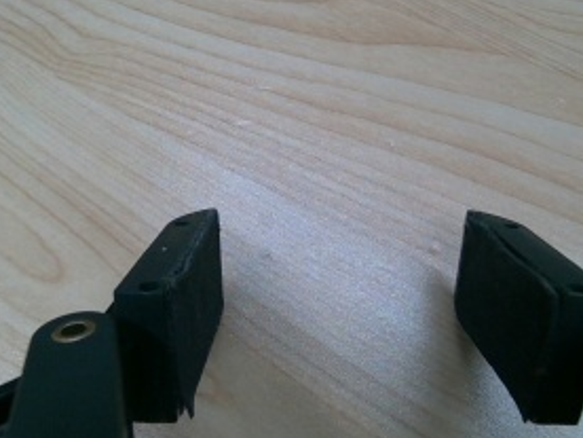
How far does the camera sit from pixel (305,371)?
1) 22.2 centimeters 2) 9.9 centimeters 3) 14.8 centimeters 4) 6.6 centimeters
2) 9.9 centimeters
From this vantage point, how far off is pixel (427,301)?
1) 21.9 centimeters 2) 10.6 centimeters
2) 10.6 centimeters
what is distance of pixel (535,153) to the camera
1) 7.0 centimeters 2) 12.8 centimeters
2) 12.8 centimeters
